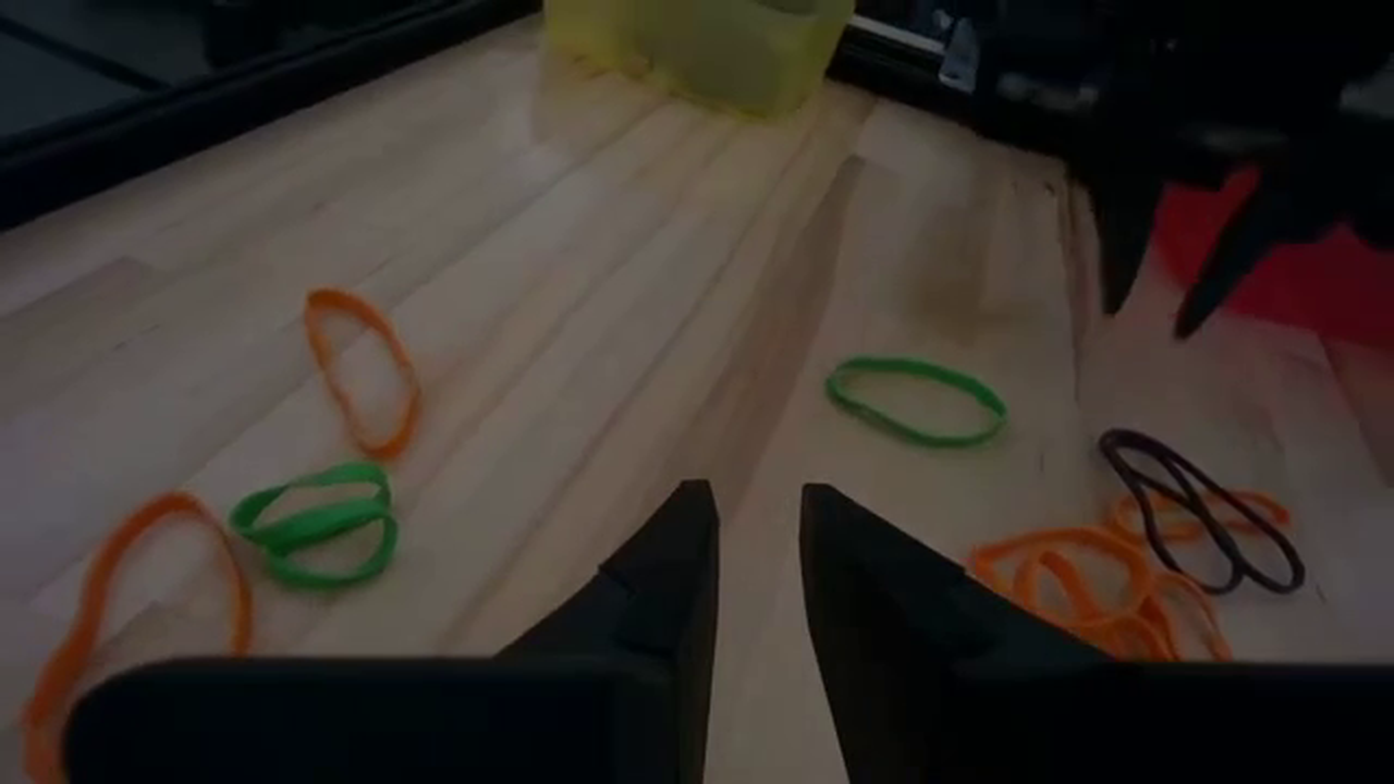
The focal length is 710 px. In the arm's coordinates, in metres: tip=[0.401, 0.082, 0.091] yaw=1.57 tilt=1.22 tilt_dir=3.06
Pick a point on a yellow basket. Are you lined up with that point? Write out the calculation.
Yellow basket: pixel (737, 53)
Where the gripper would land if lowered vertically: (668, 759)
Offset right in the image: about 0.016 m
Offset up in the image: about 0.371 m
Image right, in the arm's axes = (cos(yaw), sin(yaw)) = (cos(1.57), sin(1.57)) = (0.001, 1.000)
Image up, in the arm's axes = (-sin(yaw), cos(yaw)) = (-1.000, 0.001)
Move = offset right * image right + offset up * image up = 0.016 * (0.001, 1.000) + 0.371 * (-1.000, 0.001) = (-0.371, 0.016) m
New position = tip + move = (0.401, 0.082) + (-0.371, 0.016) = (0.030, 0.098) m
Distance to move = sqrt((-0.371)^2 + 0.016^2) = 0.371 m
Lined up (within 0.02 m)? 0.371 >= 0.02, so no
